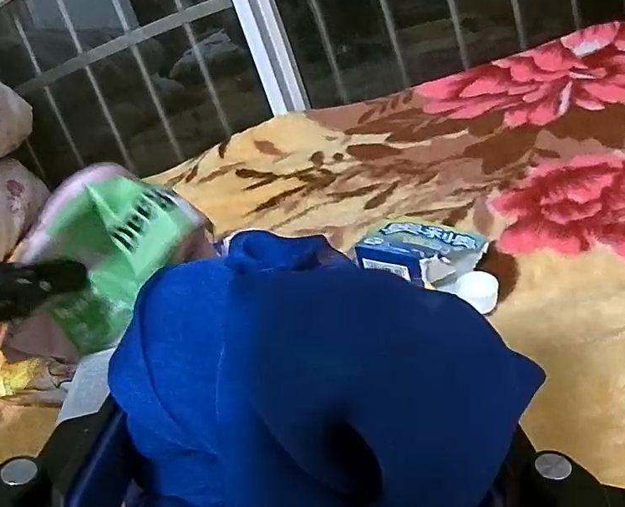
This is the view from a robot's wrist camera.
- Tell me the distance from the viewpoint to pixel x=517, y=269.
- 37.9 cm
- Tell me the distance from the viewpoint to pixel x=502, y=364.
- 8.2 cm
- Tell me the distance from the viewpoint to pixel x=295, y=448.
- 7.1 cm
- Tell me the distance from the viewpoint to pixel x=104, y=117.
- 91.5 cm
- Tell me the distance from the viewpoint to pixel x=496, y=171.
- 50.3 cm
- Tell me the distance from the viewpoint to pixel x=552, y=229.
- 39.9 cm
